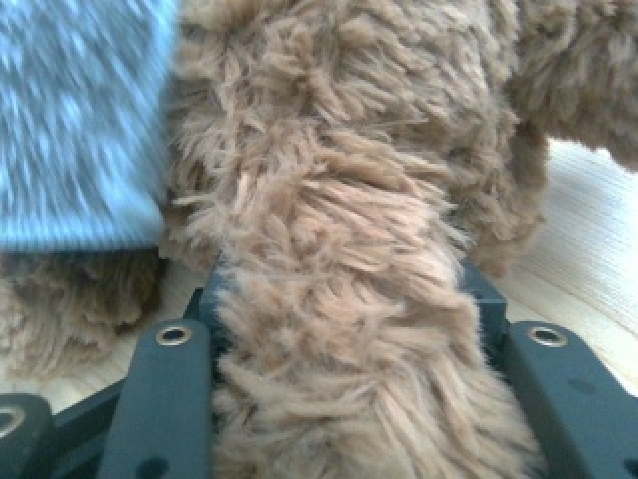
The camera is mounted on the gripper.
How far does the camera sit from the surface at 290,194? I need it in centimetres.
Around 7.7 centimetres.
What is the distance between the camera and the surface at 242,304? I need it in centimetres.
About 7.3 centimetres from the camera.
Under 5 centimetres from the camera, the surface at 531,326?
no
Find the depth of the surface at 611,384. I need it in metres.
Roughly 0.065 metres.
